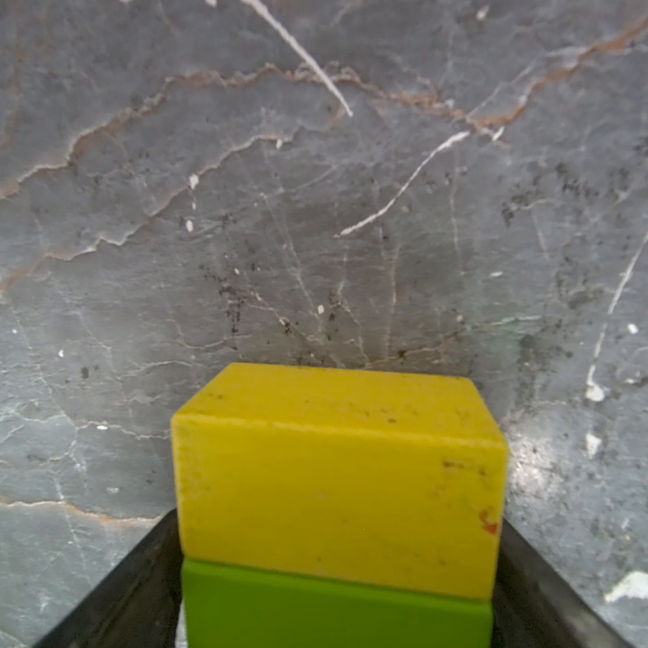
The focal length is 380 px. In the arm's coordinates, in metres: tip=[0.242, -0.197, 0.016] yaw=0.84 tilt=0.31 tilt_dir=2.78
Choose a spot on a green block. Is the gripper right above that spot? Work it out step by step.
Green block: at (335, 616)
Spot straight below the gripper: (328, 533)
Gap right in the image ≈ 0.004 m
Gap up in the image ≈ 0.004 m
Image right, in the arm's axes = (cos(yaw), sin(yaw)) = (cos(0.84), sin(0.84)) = (0.667, 0.745)
Image up, in the arm's axes = (-sin(yaw), cos(yaw)) = (-0.745, 0.667)
Move = gap right × image right + gap up × image up = 0.004 × (0.667, 0.745) + 0.004 × (-0.745, 0.667) = (0.000, 0.006) m
New position = tip + move = (0.242, -0.197) + (0.000, 0.006) = (0.242, -0.191) m
Length of the move = √(0.000² + 0.006²) = 0.006 m
Lined up (within 0.02 m)? 0.006 < 0.02, so yes
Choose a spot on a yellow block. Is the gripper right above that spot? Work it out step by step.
Yellow block: at (338, 465)
Spot straight below the gripper: (328, 533)
Gap right in the image ≈ 0.005 m
Gap up in the image ≈ 0.032 m
Image right, in the arm's axes = (cos(yaw), sin(yaw)) = (cos(0.84), sin(0.84)) = (0.667, 0.745)
Image up, in the arm's axes = (-sin(yaw), cos(yaw)) = (-0.745, 0.667)
Move = gap right × image right + gap up × image up = 0.005 × (0.667, 0.745) + 0.032 × (-0.745, 0.667) = (-0.021, 0.025) m
New position = tip + move = (0.242, -0.197) + (-0.021, 0.025) = (0.221, -0.172) m
Length of the move = √((-0.021)² + 0.025²) = 0.033 m
Lined up (within 0.02 m)? 0.033 ≥ 0.02, so no
